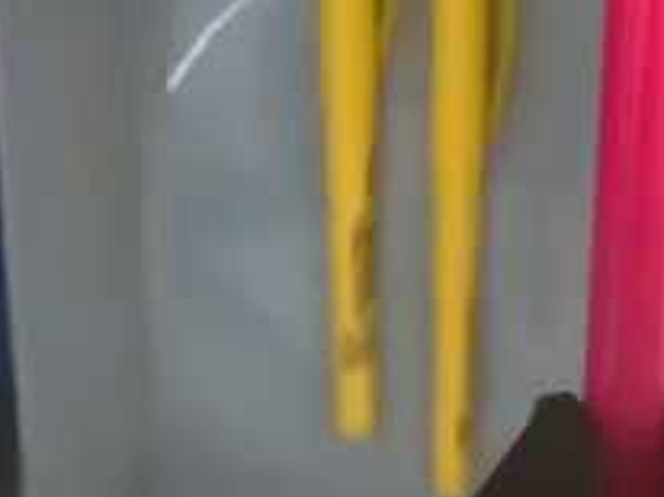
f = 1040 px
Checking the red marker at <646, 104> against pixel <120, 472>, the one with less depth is the red marker at <646, 104>.
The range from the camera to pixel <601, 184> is 0.10 m.
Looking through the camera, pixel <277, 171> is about 0.23 m away.
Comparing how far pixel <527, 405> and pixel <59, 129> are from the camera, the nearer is pixel <59, 129>.
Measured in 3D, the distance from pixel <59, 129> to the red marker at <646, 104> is 0.14 m.
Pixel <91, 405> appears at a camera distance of 0.23 m.
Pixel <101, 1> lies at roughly 0.22 m from the camera.
